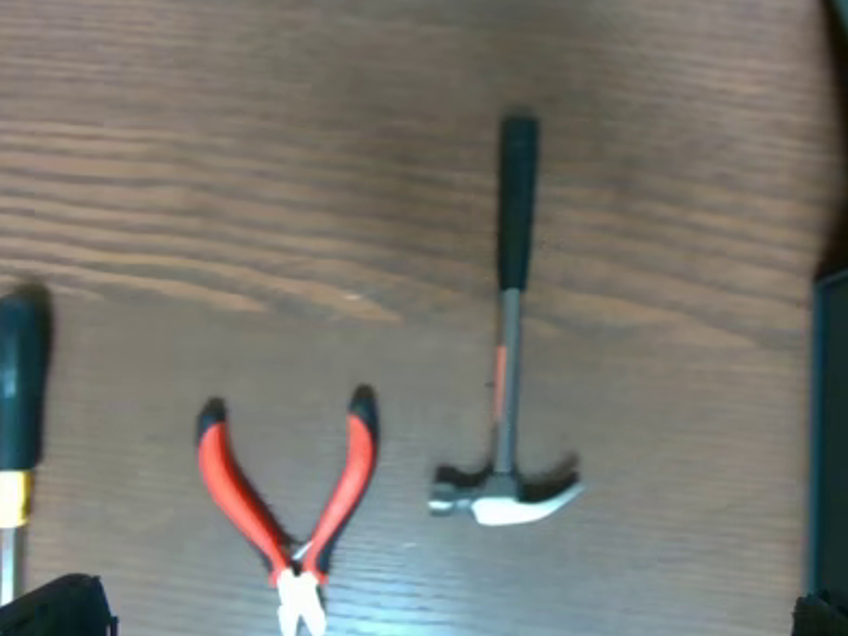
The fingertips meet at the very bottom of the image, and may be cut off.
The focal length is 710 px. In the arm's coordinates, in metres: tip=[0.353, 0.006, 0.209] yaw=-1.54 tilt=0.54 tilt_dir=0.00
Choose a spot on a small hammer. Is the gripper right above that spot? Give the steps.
Small hammer: at (485, 492)
Spot straight below the gripper: (440, 491)
Offset right in the picture ~ 0.019 m
Offset up in the picture ~ 0.000 m
Picture right, in the arm's axes = (cos(yaw), sin(yaw)) = (cos(-1.54), sin(-1.54)) = (0.031, -1.000)
Picture up, in the arm's axes = (-sin(yaw), cos(yaw)) = (1.000, 0.031)
Move = offset right * picture right + offset up * picture up = 0.019 * (0.031, -1.000) + 0.000 * (1.000, 0.031) = (0.001, -0.019) m
Target = tip + move = (0.353, 0.006) + (0.001, -0.019) = (0.354, -0.013) m
Distance to move = sqrt(0.001**2 + (-0.019)**2) = 0.019 m
Lined up (within 0.02 m)? 0.019 < 0.02, so yes
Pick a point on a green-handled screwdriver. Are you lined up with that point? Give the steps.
Green-handled screwdriver: at (20, 325)
Spot straight below the gripper: (440, 491)
Offset right in the picture ~ -0.181 m
Offset up in the picture ~ 0.069 m
Picture right, in the arm's axes = (cos(yaw), sin(yaw)) = (cos(-1.54), sin(-1.54)) = (0.031, -1.000)
Picture up, in the arm's axes = (-sin(yaw), cos(yaw)) = (1.000, 0.031)
Move = offset right * picture right + offset up * picture up = -0.181 * (0.031, -1.000) + 0.069 * (1.000, 0.031) = (0.063, 0.183) m
Target = tip + move = (0.353, 0.006) + (0.063, 0.183) = (0.416, 0.189) m
Distance to move = sqrt(0.063**2 + 0.183**2) = 0.194 m
Lined up (within 0.02 m)? 0.194 >= 0.02, so no
